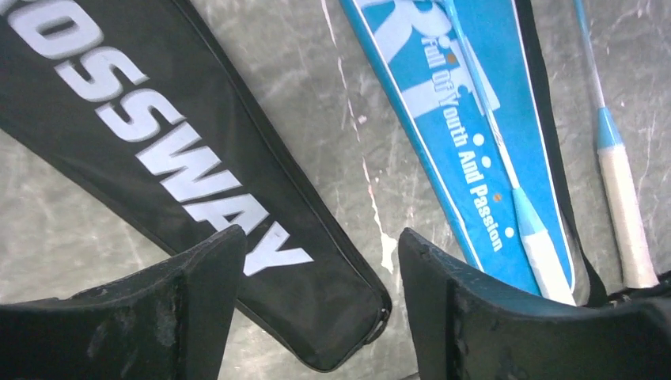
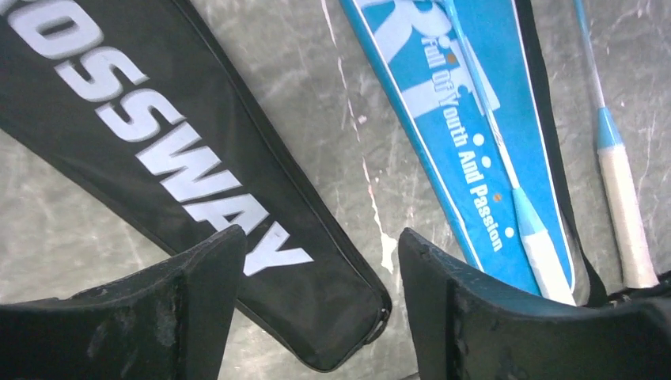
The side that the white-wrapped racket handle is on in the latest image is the right.
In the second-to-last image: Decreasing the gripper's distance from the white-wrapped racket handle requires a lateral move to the right.
